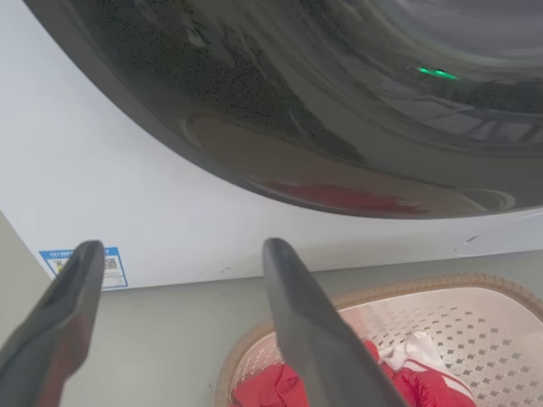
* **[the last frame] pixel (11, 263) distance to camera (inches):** 17.9
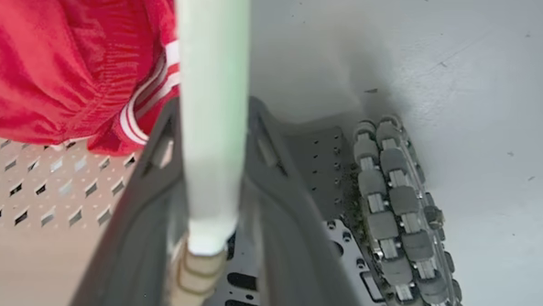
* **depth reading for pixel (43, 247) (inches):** 6.9
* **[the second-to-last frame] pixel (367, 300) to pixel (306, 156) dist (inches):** 7.2
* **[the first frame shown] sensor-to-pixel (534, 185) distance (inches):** 11.9
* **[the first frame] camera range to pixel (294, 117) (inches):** 8.4
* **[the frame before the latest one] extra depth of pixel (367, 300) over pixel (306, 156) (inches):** 5.1
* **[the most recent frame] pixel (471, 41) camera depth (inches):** 8.3
